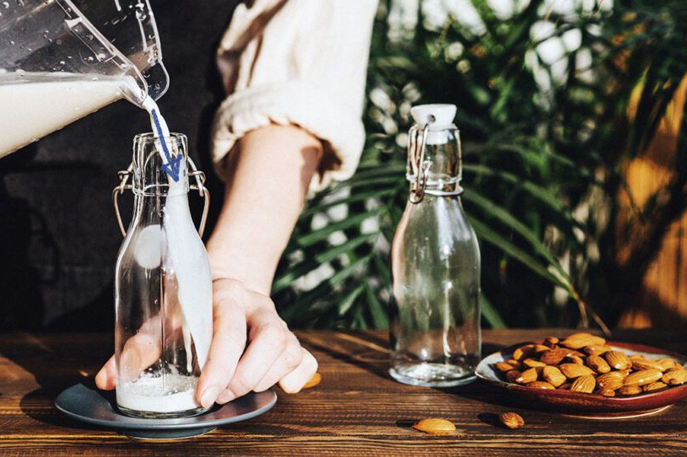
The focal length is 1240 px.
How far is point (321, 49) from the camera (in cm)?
116.3
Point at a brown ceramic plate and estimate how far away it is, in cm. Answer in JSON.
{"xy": [597, 400], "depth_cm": 87.7}
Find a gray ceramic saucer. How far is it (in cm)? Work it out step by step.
Location: (156, 429)
Edges: (54, 405), (268, 410)
Apparent size = sqrt((268 - 54)^2 + (410 - 405)^2) = 214 px
True size: about 14.9 cm
Depth = focal length * true size / apparent size = 1240 * 14.9 / 214 = 86.3 cm
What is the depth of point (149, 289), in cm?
88.0
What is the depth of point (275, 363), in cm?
90.3
